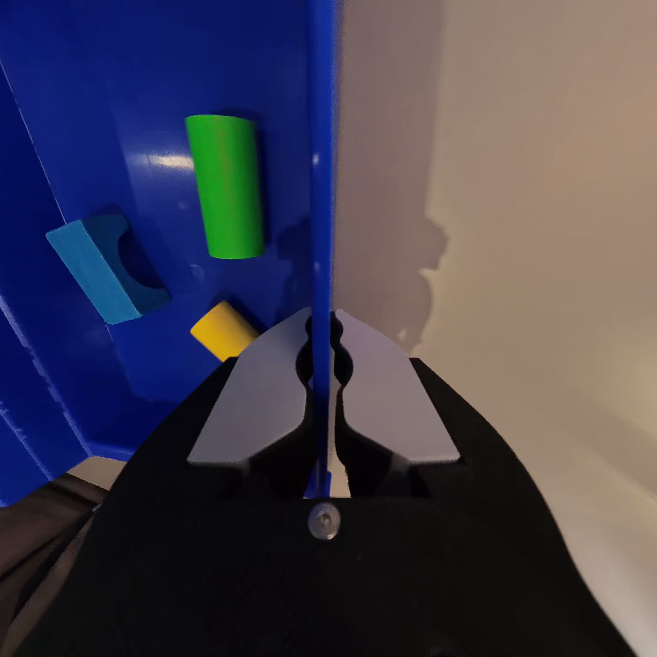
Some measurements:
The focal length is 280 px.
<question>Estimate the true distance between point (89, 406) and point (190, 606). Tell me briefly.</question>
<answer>A string stretched from point (89, 406) to point (190, 606) would measure 23.8 centimeters.</answer>
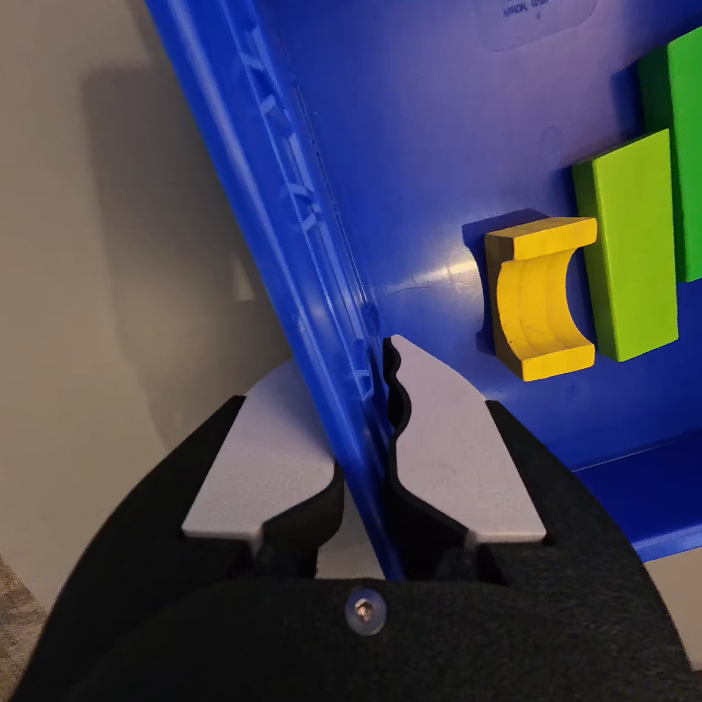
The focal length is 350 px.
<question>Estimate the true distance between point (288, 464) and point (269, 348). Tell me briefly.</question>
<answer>A string stretched from point (288, 464) to point (269, 348) would measure 10.4 centimeters.</answer>
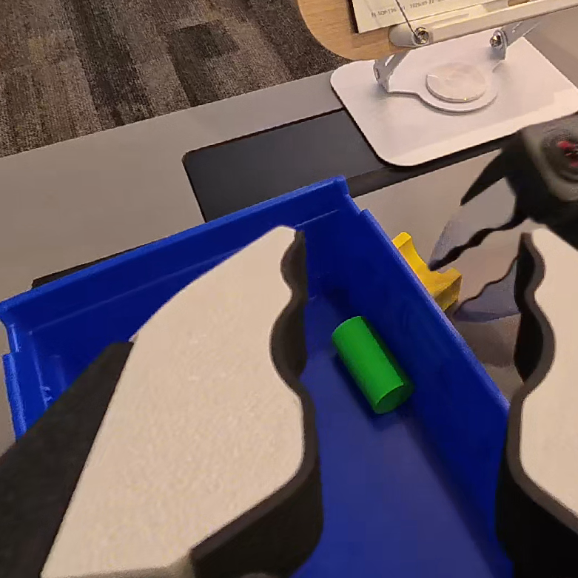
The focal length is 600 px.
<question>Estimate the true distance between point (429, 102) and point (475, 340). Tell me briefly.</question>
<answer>A string stretched from point (429, 102) to point (475, 340) would measure 26.6 centimeters.</answer>
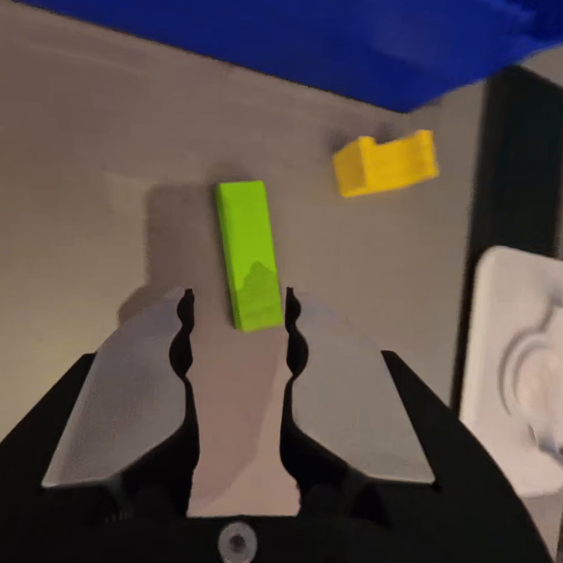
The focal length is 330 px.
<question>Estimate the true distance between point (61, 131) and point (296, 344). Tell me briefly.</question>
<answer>A string stretched from point (61, 131) to point (296, 344) would measure 18.1 centimeters.</answer>
